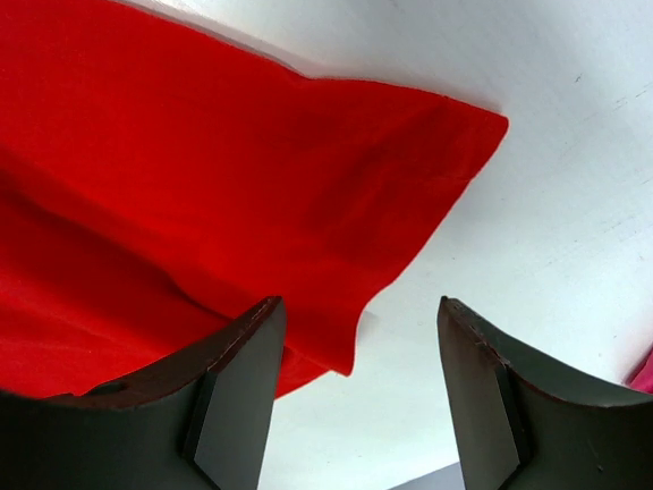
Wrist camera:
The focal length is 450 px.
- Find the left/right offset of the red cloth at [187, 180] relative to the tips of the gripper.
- Left by 2.2 inches.
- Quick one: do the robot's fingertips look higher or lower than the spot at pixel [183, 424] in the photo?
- Higher.
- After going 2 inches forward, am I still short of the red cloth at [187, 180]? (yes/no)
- No.
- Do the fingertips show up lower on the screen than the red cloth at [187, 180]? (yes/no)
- Yes.
